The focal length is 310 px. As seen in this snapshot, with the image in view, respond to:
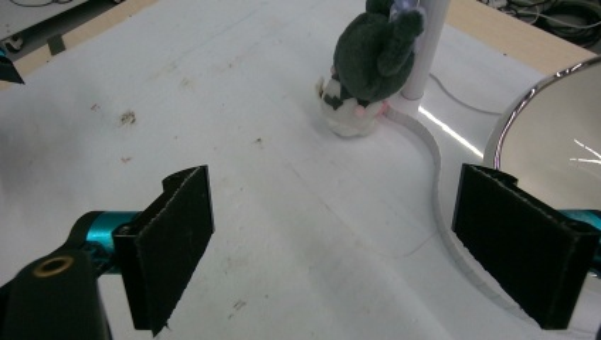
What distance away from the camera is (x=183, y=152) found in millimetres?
299

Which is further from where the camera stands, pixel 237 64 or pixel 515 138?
pixel 237 64

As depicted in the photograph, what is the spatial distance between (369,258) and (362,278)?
1.6 cm

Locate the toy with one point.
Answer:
[369, 64]

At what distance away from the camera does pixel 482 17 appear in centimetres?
34.3

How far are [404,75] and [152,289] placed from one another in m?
0.201

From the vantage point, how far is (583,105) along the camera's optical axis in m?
0.198

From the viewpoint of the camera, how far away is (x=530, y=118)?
0.202m

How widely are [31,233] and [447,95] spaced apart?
0.397 m

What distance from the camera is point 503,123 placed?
181mm

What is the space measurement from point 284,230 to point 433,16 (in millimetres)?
190

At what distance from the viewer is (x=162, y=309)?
0.072 m

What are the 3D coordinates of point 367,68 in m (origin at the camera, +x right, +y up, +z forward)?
(0.046, 0.068, 0.208)

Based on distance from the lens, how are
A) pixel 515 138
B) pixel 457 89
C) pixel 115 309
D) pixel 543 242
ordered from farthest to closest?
pixel 457 89 → pixel 115 309 → pixel 515 138 → pixel 543 242

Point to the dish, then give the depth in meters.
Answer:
(560,135), 0.216 meters

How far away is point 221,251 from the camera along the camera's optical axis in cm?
24.5

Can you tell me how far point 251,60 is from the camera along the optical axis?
1.144 feet

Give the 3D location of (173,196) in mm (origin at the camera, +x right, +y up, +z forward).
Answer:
(-32, -7, 78)

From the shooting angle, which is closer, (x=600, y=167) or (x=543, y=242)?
(x=543, y=242)
